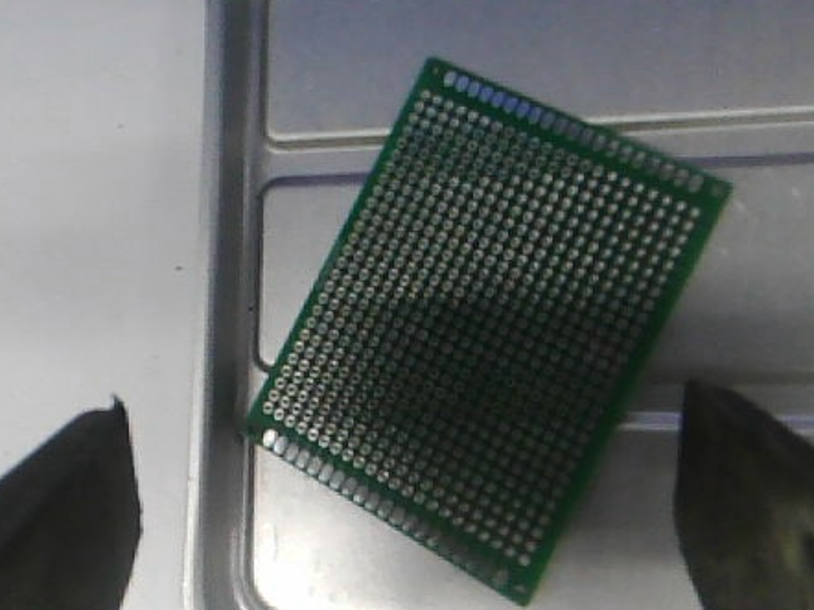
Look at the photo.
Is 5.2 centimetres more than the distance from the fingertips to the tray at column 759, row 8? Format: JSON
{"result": false}

